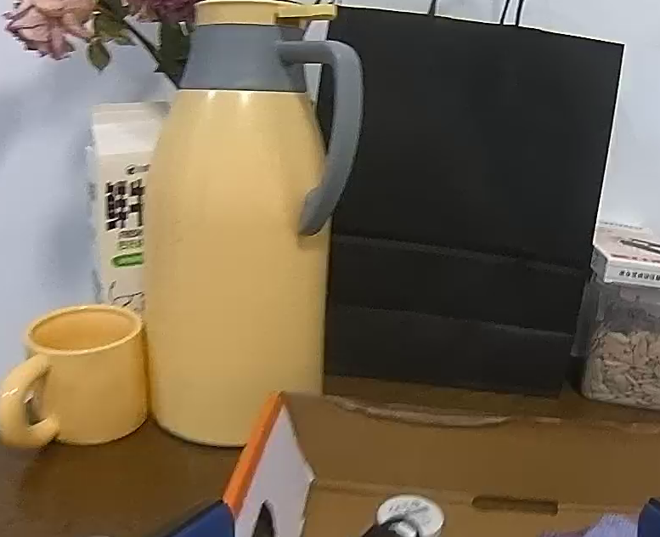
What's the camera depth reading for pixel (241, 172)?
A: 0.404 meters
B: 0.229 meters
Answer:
A
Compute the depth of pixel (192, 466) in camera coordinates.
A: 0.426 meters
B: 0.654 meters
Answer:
A
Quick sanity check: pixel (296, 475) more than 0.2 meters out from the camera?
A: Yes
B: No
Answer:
A
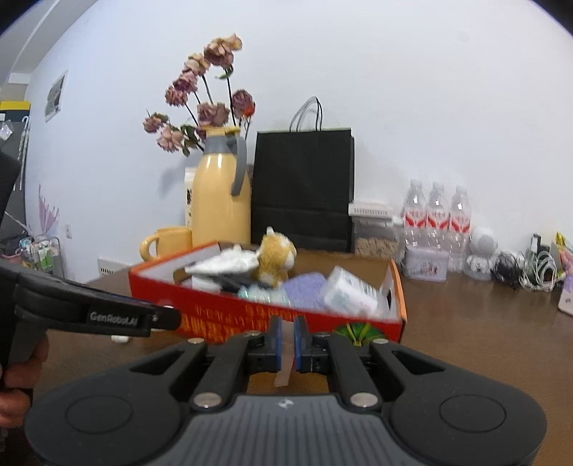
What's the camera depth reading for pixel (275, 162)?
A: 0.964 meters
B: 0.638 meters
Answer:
B
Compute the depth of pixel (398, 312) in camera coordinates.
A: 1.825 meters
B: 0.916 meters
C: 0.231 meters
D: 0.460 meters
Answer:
C
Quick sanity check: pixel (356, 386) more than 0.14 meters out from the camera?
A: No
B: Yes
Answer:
A
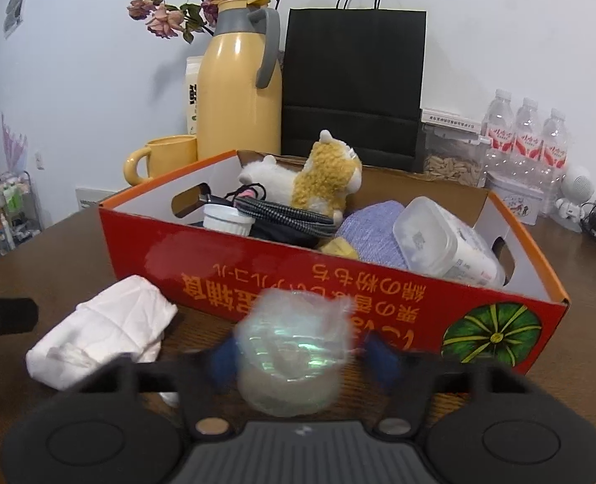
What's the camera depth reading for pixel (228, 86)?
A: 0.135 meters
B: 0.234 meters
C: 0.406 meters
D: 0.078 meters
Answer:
C
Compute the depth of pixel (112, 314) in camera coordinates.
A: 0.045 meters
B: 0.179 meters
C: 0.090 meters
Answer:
B
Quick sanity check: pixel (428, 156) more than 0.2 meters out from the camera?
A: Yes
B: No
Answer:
A
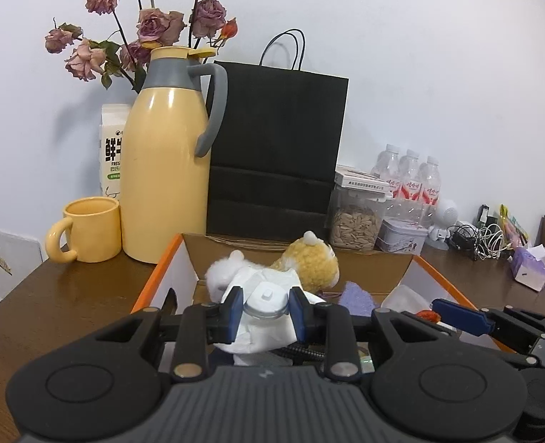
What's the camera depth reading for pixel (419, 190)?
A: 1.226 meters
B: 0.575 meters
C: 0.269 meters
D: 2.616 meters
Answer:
B
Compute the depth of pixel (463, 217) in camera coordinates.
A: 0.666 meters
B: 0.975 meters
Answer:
A
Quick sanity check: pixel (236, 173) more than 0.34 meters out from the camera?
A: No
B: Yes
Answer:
B
